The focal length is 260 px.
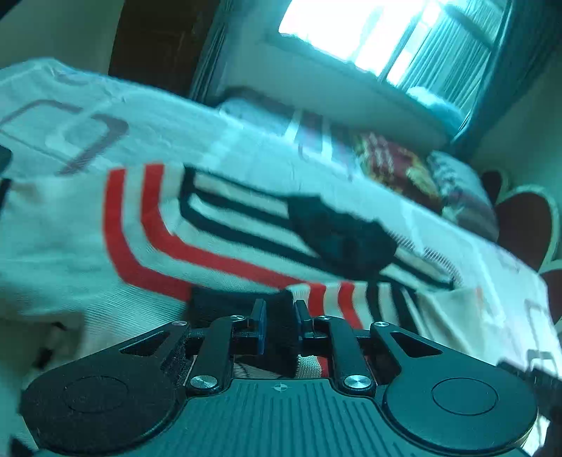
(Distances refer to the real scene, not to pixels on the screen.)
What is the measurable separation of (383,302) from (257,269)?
114 millimetres

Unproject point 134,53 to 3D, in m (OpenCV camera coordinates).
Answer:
(-1.111, -1.437, 1.326)

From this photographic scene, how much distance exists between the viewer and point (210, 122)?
1.112 ft

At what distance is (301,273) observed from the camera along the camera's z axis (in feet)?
0.70

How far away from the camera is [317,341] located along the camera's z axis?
0.317 feet

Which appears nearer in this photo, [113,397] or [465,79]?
[113,397]

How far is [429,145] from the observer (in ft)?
5.46

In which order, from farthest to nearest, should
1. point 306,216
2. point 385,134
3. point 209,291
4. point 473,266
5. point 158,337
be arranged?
point 385,134 → point 473,266 → point 306,216 → point 209,291 → point 158,337

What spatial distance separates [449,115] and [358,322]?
7.749 feet

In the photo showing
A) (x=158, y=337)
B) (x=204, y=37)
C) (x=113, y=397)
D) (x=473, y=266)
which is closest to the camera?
(x=113, y=397)

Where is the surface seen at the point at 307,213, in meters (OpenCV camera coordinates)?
(0.025, -0.032, 0.264)

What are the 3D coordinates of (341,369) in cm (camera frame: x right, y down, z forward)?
(1.7, 3.5, 6.6)

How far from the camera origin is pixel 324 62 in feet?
4.60

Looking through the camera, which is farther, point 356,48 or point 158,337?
point 356,48

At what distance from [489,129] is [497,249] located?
163.7 cm

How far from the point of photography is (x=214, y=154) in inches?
11.31

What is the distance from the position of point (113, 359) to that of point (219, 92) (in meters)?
1.77

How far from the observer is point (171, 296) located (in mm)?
161

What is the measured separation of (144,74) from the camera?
56.82 inches

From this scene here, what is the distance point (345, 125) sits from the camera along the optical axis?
65.54 inches

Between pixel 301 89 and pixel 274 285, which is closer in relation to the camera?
pixel 274 285

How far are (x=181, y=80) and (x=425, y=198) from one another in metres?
1.75

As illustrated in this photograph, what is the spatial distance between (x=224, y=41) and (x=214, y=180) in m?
1.59
